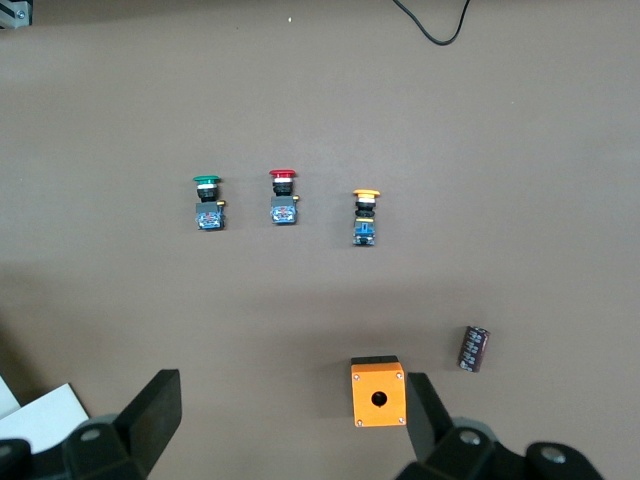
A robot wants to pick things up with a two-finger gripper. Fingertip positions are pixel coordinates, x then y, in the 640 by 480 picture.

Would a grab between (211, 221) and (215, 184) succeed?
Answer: No

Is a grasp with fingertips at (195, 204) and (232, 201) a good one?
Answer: Yes

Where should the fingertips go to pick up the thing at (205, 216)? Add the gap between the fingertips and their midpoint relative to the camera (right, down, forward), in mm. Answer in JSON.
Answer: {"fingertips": [[211, 173], [217, 231]], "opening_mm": 88, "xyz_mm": [-163, -58, 585]}

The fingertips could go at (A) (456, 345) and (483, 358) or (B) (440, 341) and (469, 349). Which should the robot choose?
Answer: A

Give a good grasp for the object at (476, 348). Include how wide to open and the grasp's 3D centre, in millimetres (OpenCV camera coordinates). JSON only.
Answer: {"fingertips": [[467, 373], [479, 320]], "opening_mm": 82, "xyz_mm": [227, 159, 578]}

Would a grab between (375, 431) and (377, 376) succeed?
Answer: No

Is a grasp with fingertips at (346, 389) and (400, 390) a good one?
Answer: Yes

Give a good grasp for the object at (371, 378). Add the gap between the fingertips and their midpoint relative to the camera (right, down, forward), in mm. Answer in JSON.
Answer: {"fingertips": [[346, 387], [401, 389]], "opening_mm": 81, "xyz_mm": [75, 215, 565]}

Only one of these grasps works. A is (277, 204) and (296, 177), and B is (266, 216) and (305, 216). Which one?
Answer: B

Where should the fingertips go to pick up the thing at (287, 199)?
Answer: [[267, 198], [305, 196]]

